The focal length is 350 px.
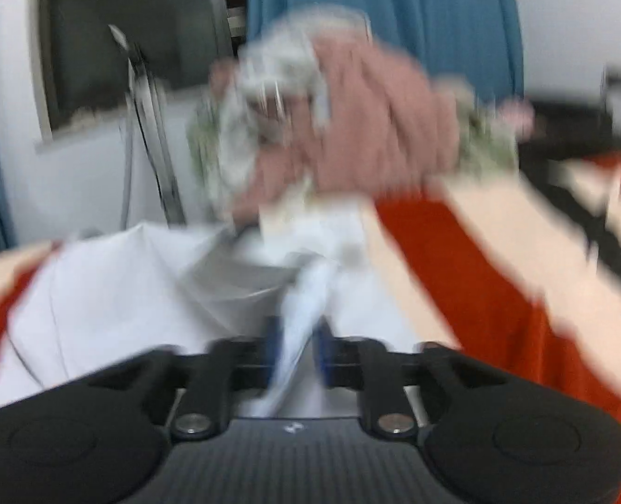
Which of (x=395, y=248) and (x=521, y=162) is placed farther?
(x=521, y=162)

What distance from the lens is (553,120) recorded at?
48.29 inches

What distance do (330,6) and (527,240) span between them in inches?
52.84

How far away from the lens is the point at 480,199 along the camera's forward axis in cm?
39.0

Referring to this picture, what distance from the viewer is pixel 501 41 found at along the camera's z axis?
4.475 ft

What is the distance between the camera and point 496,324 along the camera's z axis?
221 mm

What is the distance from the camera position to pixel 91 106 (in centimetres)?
124.7

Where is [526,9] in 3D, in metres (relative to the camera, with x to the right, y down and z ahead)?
(1.158, -1.257, 1.208)

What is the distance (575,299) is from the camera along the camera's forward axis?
227mm

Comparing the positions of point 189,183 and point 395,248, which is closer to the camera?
point 395,248

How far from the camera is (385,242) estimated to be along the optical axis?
33.1cm

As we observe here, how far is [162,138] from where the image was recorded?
104.6 cm

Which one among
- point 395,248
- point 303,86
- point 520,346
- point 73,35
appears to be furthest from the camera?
point 73,35

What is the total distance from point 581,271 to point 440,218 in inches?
6.60

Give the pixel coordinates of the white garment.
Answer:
(112,297)

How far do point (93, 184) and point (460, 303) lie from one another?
5.046 feet

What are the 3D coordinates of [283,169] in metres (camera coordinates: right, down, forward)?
(-0.076, -0.230, 0.944)

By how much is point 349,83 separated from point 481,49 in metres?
1.10
